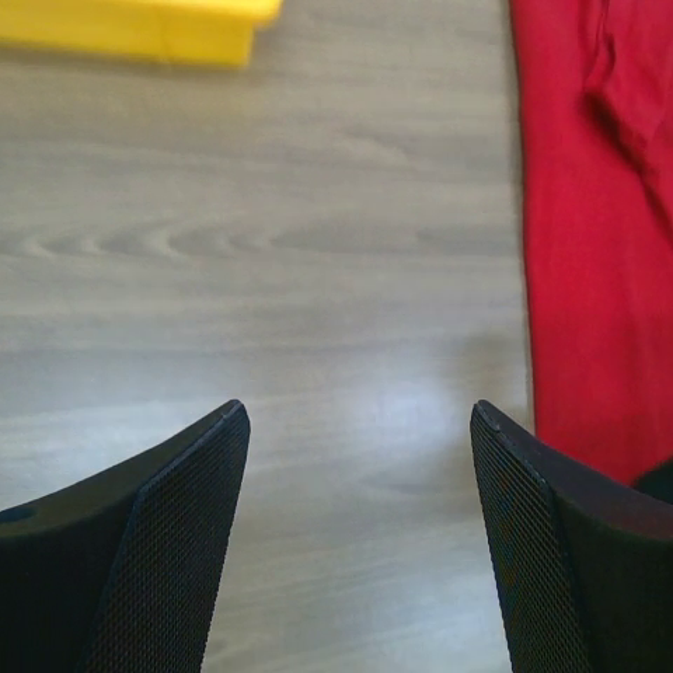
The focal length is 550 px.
[request] The distance from the gripper fingertips to the yellow tray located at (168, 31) is what?
[reply] 275 mm.
[request] I need to know whether the red cloth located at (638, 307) is less than 700 mm from the hand's fingertips.
[reply] Yep.
